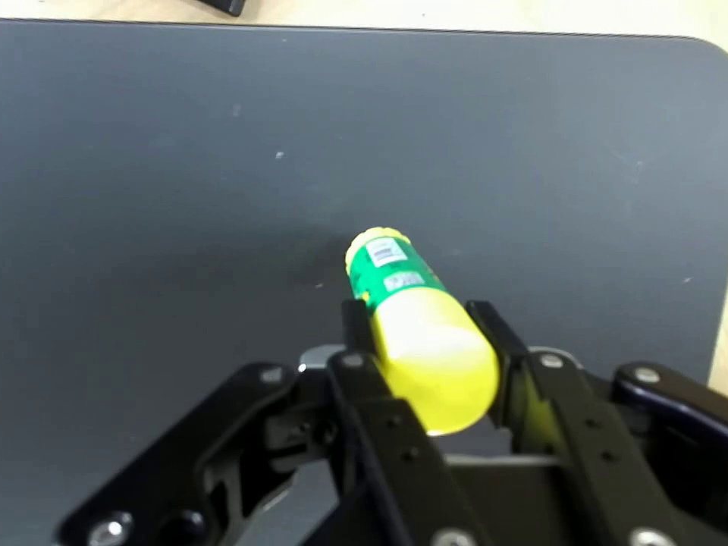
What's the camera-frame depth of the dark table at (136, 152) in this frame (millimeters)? 247 mm
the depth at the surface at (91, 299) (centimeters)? 26.0 cm
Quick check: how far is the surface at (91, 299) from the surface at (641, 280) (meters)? 0.293 m
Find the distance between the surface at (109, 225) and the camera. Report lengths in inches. 10.0 in
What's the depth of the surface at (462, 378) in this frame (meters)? 0.144 m
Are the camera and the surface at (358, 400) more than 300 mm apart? No
